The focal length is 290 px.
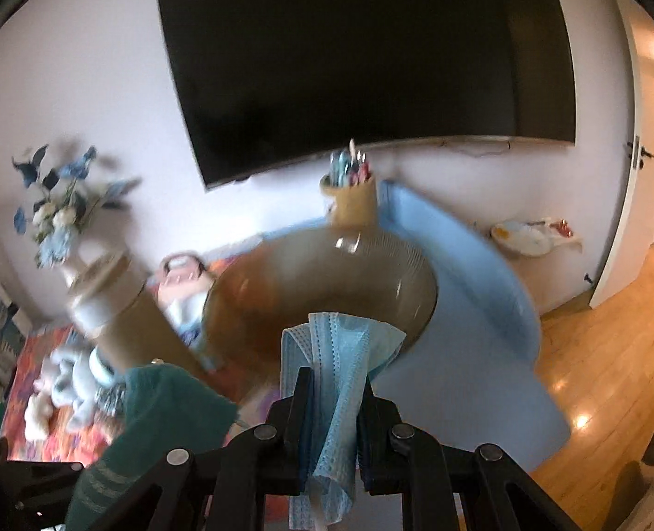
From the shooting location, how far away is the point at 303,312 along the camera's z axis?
1.290 ft

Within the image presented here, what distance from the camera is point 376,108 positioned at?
451 mm

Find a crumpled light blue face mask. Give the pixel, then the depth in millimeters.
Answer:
(339, 345), 116 millimeters

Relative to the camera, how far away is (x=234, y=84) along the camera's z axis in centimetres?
37.5

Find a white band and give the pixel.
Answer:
(112, 294)

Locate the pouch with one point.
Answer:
[158,411]

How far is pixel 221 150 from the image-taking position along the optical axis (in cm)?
42.8

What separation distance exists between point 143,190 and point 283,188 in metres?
0.307

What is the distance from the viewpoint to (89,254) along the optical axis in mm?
518

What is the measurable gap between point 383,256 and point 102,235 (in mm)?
613

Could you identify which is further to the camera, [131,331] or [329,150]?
[329,150]

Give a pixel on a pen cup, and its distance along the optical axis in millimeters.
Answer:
(353, 197), 452 millimeters

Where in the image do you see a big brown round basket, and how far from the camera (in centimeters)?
[321,289], 42.0 centimeters

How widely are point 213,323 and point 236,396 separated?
0.301ft

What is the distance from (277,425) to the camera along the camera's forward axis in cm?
7.6

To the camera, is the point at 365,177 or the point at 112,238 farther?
the point at 112,238

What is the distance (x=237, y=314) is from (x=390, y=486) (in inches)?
13.01

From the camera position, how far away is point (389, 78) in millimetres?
422

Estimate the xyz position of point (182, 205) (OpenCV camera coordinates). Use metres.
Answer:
(-0.305, -0.136, 0.548)

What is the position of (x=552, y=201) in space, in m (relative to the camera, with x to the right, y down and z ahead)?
(0.830, -0.274, 0.806)

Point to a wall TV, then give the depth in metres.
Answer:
[362, 67], 0.403 metres

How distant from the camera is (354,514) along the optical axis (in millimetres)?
173

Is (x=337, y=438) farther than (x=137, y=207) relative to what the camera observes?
No
